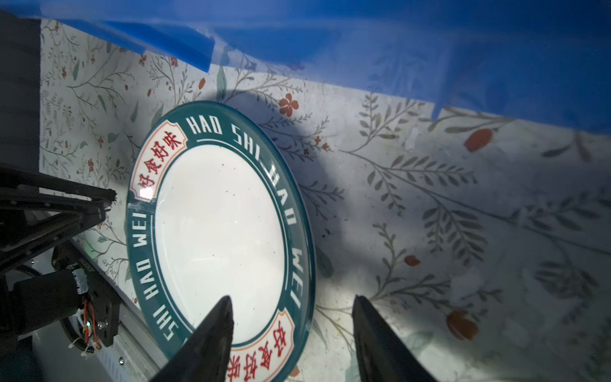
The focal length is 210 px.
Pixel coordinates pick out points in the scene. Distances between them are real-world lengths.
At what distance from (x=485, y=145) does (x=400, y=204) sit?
0.138 feet

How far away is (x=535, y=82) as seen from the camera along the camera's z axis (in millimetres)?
80

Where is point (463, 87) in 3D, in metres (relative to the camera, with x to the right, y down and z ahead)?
(0.071, -0.039, 0.090)

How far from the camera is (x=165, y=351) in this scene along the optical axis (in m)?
0.182

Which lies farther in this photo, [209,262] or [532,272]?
[209,262]

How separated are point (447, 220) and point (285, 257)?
89mm

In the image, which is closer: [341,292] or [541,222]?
[541,222]

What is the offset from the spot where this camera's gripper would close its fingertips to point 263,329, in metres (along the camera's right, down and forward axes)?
(-0.020, 0.041, 0.052)

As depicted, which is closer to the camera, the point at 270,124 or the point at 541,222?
the point at 541,222

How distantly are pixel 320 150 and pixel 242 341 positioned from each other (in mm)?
140

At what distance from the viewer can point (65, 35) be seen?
33.0 centimetres

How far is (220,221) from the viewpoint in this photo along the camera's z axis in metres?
0.169

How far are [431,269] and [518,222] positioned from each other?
39mm

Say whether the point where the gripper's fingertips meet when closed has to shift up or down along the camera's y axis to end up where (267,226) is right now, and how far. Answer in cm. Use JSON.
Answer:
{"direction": "up", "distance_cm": 2.5}

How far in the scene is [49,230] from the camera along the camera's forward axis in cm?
17.0

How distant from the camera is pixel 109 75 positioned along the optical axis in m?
0.263

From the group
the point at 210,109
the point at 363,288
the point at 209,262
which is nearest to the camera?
the point at 363,288

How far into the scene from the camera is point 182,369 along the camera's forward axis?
0.058m

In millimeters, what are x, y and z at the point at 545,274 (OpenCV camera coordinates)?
(101, 33, 86)

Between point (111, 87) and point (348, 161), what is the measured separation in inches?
12.10

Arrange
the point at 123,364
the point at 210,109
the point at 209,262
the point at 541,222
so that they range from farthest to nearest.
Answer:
the point at 123,364
the point at 209,262
the point at 210,109
the point at 541,222

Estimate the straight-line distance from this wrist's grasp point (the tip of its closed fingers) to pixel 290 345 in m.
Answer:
0.044

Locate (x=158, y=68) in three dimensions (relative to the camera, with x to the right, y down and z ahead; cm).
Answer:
(-13.4, -10.9, 21.2)

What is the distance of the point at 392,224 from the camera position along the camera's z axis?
0.113 m

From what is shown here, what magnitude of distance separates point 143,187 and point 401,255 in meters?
0.218

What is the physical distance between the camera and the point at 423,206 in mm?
106

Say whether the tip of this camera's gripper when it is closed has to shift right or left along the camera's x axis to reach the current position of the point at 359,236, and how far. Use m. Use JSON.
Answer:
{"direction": "right", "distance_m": 0.038}
